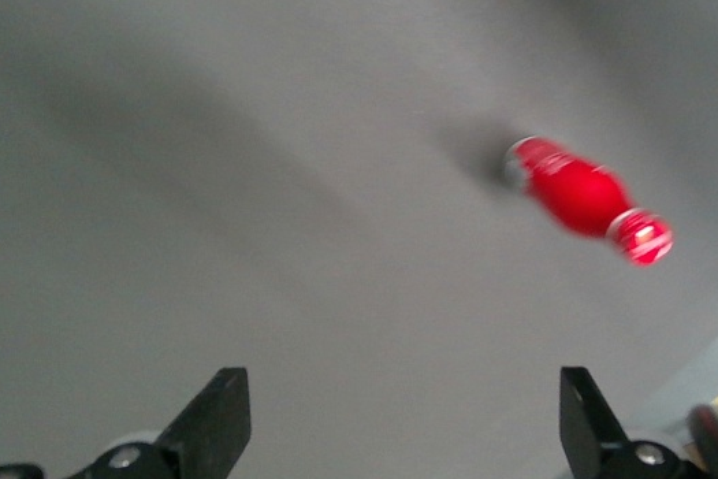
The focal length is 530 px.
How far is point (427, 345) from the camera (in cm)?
51.3
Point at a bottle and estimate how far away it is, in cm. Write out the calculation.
Pixel: (579, 190)
Endpoints: (566, 228), (611, 173)
Size in the image = sqrt((611 - 566)^2 + (228 - 173)^2) = 71 px
Real size ≈ 5.1 cm
Distance from the camera = focal length * real size / size in the image = 530 * 5.1 / 71 = 38.1 cm
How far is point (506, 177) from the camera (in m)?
0.470
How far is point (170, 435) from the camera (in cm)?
10.7
